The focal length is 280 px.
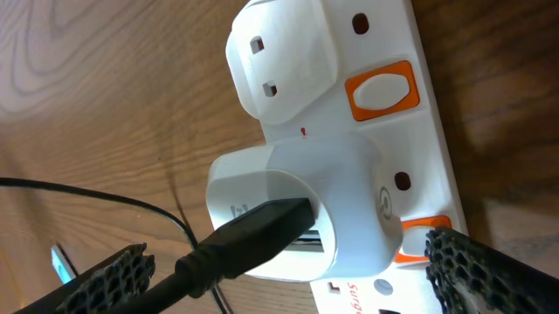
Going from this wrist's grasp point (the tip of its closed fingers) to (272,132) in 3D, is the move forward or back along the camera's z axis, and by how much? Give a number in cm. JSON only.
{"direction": "forward", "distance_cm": 2.8}

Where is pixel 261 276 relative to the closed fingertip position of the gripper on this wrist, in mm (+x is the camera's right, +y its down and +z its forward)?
(-5, 9, 8)

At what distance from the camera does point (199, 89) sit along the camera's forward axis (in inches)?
7.09

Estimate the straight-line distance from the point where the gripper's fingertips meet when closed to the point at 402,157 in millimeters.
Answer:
55

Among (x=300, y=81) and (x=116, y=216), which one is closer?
(x=300, y=81)

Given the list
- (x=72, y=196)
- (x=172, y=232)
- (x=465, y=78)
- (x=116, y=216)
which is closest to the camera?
(x=465, y=78)

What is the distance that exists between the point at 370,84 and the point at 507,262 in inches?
2.48

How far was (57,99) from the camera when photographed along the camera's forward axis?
1.048ft

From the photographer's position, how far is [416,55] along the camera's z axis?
0.092 metres

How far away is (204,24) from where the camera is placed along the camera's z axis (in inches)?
6.46

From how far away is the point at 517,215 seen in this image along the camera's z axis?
0.102 metres

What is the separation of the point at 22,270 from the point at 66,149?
655mm

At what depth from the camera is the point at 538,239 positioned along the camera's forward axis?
10.0 centimetres

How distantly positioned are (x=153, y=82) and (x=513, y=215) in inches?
8.60

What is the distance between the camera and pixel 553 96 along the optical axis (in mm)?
89

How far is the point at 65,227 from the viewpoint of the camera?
42.6 centimetres

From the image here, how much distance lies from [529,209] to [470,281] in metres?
0.047

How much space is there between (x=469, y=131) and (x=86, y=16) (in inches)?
11.47

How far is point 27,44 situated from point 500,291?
1.522ft

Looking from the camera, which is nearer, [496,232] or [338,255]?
[338,255]

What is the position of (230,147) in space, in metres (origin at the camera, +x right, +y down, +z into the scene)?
(-0.029, -0.005, 0.177)

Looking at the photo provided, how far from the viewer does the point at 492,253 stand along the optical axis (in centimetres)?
7.4

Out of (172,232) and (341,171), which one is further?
(172,232)

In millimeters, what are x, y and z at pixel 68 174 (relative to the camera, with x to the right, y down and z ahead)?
(-267, 25, 359)

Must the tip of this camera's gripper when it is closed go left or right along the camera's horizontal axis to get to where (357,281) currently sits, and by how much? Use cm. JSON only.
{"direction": "right", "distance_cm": 3.4}

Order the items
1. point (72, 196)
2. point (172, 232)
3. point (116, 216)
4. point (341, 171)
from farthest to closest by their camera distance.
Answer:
point (72, 196) → point (116, 216) → point (172, 232) → point (341, 171)

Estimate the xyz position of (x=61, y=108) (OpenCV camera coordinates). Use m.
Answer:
(-0.245, -0.053, 0.319)
